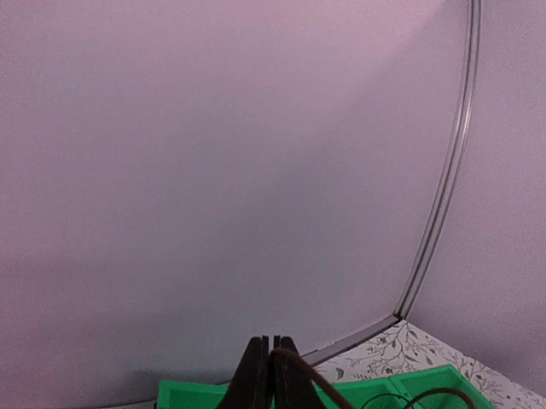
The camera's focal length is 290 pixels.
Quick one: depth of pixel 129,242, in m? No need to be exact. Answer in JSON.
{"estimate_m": 0.21}

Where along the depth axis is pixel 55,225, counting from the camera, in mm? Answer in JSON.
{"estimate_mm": 172}

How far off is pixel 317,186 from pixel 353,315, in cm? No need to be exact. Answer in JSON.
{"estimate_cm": 30}

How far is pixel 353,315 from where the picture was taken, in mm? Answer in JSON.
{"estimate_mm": 490}

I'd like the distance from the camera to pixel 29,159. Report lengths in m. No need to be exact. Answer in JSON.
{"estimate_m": 0.15}

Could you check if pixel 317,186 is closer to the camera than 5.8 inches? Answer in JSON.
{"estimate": false}

